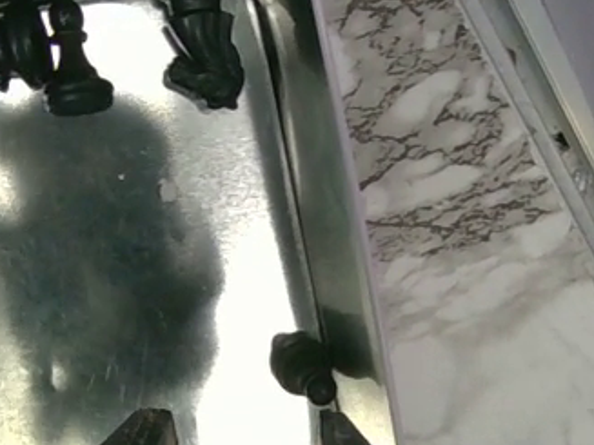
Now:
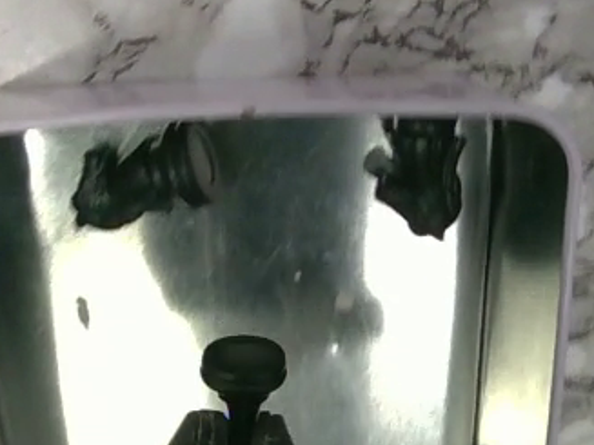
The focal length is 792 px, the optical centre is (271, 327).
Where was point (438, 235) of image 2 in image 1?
[231, 105]
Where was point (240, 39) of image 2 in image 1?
out of view
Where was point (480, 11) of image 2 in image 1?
out of view
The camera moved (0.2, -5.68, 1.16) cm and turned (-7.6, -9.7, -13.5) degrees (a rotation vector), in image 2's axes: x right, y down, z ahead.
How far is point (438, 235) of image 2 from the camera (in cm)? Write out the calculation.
Match in image 1: (231, 105)
Lens distortion: small
With the camera's turn undone = (231, 105) rotated by (7.6, 9.7, 13.5) degrees = (435, -3)
Shift in y = -3 - 235 = -238 px
Pixels from centre = -3 - 327 = -330 px
Depth = (focal length * move down - pixels from centre * move ahead) / shift = (792 * (-5.68) - (-330) * 1.16) / (-238) = (-4498.56 - (-382.8)) / (-238) = -4115.76 / (-238) = 17.3 cm
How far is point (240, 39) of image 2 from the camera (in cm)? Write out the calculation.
Match in image 1: out of view, so can't triangulate
Depth by eye: about 15.8 cm
